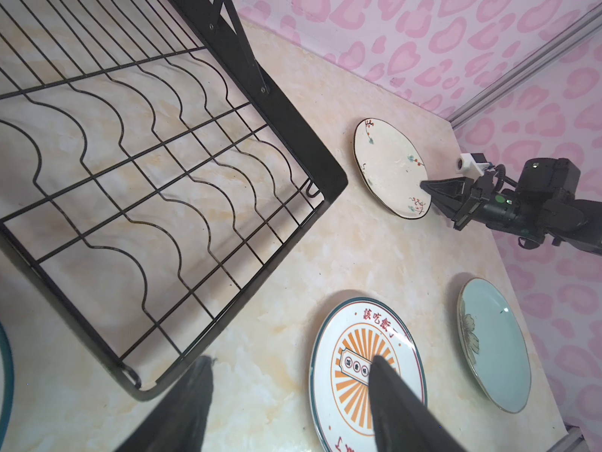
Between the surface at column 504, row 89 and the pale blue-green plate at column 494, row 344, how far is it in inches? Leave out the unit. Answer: 23.4
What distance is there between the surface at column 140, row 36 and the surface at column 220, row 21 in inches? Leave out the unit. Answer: 3.7
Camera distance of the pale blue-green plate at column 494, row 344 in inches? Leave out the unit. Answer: 18.4
